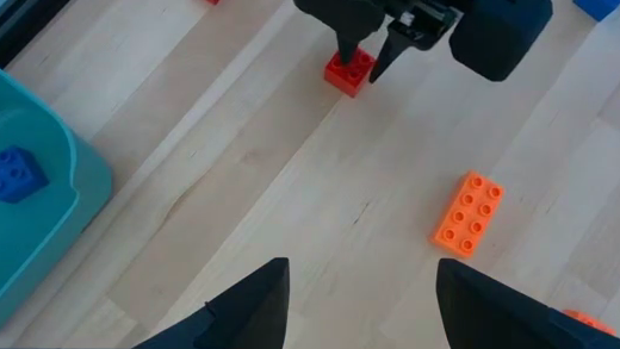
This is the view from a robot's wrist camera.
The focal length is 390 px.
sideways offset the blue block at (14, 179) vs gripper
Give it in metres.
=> Close to 0.245m left.
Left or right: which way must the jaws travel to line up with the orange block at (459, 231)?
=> Should be right.
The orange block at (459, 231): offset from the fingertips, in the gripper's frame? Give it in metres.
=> Move 0.095m right, 0.061m down and 0.183m forward.
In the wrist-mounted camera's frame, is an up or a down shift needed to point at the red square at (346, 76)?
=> Up from the camera's view.
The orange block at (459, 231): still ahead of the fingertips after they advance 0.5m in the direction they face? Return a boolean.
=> False
